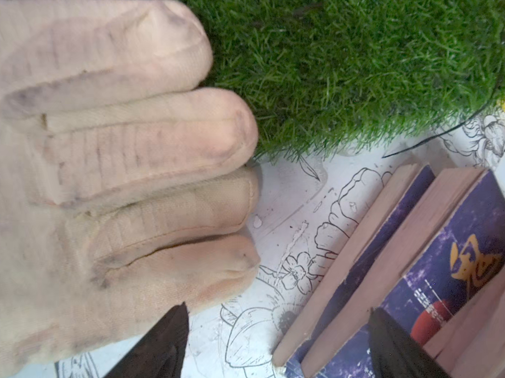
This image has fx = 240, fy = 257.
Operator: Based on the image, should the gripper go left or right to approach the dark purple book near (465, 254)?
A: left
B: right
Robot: B: right
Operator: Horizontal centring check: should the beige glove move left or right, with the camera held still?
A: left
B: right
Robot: B: right
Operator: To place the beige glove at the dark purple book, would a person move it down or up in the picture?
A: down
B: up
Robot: A: down
